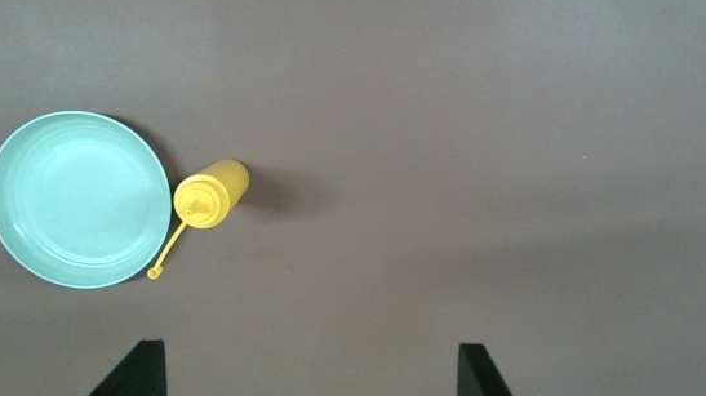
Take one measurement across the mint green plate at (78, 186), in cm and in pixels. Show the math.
True size ≈ 19.7 cm
Edges: (79, 111), (79, 288)
Size in pixels = 288 - 111 = 177 px
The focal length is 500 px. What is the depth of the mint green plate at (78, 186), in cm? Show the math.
Distance from the camera = focal length · true size / size in pixels = 500 · 19.7 / 177 = 55.6 cm
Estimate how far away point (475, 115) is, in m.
0.564
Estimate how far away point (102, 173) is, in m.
0.557
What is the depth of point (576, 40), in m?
0.554
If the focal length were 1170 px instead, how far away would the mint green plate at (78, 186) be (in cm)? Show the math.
Distance from the camera = focal length · true size / size in pixels = 1170 · 19.7 / 177 = 130.2 cm
